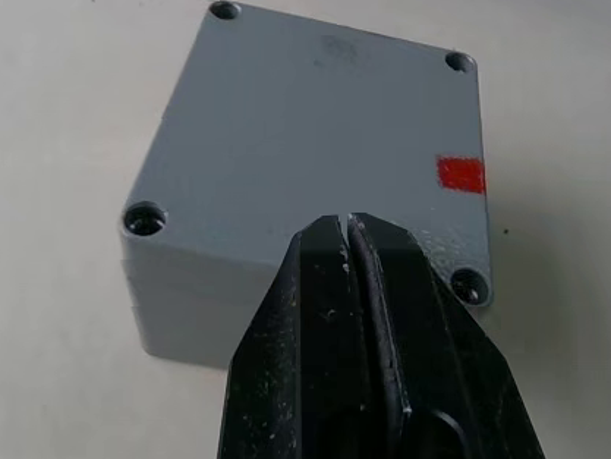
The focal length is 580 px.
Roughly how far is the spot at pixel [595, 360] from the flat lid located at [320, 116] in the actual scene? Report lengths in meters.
0.109 metres

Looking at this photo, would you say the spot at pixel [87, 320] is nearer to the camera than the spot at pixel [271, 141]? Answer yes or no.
No

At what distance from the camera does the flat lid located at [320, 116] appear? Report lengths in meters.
0.131 metres

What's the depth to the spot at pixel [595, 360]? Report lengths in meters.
0.169 metres

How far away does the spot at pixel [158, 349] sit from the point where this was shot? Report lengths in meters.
0.145 metres

